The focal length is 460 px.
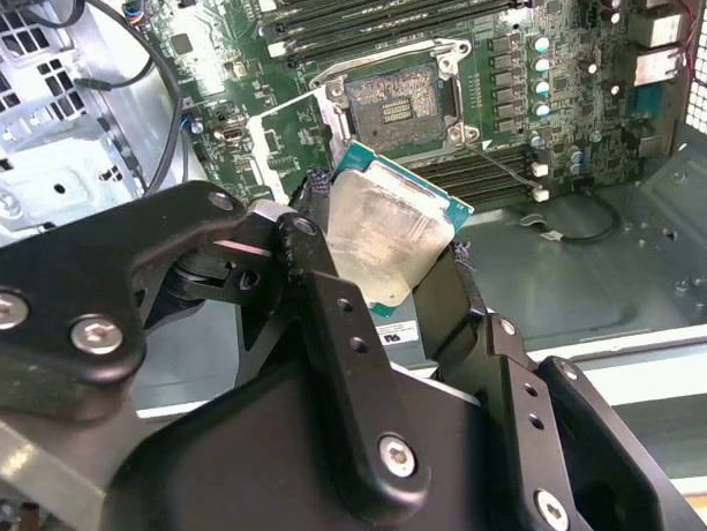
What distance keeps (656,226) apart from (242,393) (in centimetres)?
27.9

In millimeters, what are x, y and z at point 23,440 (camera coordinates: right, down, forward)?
(-39, 21, 54)

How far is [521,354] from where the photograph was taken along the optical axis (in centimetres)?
11.0

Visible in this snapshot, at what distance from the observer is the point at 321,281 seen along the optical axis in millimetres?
91

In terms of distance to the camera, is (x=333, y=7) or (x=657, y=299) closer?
(x=657, y=299)

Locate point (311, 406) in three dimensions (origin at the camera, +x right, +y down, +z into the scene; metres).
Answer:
(-0.006, 0.022, 0.071)

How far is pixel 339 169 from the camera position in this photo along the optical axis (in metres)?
0.136

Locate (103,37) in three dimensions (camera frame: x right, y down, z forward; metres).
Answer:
(-0.162, -0.147, 0.289)

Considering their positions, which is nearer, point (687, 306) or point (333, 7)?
point (687, 306)

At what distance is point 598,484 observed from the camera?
0.092m

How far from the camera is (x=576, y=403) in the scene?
10.3 centimetres

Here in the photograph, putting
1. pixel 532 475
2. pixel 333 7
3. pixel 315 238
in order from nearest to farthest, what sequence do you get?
pixel 532 475, pixel 315 238, pixel 333 7

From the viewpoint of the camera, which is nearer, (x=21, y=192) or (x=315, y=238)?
(x=315, y=238)

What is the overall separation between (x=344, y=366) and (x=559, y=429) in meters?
0.062

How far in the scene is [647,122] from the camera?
295mm

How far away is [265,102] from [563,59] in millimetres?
190

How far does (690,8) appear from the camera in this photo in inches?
9.40

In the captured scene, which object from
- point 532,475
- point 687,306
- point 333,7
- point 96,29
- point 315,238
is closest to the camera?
point 532,475

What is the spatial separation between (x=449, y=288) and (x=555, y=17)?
0.219m

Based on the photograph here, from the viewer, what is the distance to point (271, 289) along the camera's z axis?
11.0cm

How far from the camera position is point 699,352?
0.713 feet

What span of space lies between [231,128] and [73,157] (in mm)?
99

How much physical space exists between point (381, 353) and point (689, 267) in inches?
9.31
